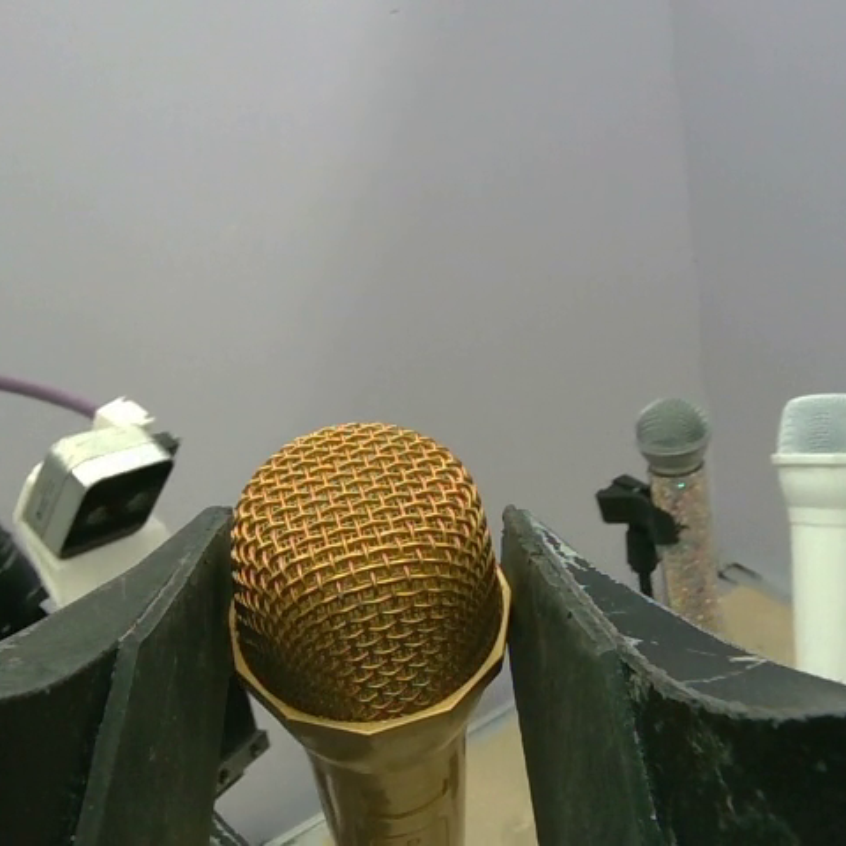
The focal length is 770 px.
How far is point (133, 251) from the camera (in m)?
0.616
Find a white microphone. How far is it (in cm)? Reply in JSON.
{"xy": [829, 450], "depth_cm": 36.0}
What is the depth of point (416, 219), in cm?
70.3
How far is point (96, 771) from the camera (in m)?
0.071
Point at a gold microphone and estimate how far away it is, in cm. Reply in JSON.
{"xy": [372, 591], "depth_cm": 11.2}
